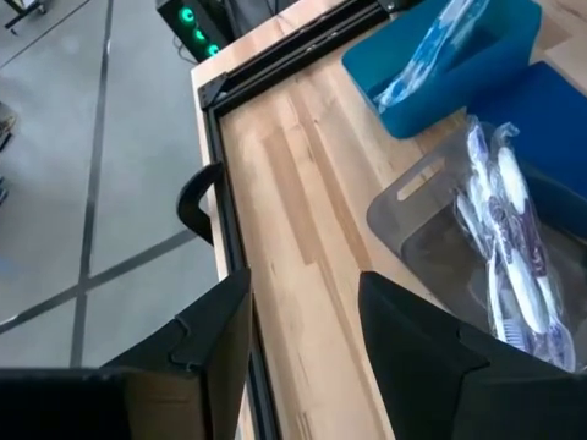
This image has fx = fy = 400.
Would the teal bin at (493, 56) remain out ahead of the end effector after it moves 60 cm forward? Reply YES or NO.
NO
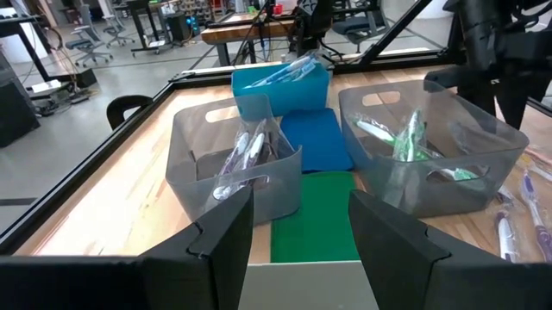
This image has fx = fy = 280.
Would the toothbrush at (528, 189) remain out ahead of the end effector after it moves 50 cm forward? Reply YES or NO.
NO
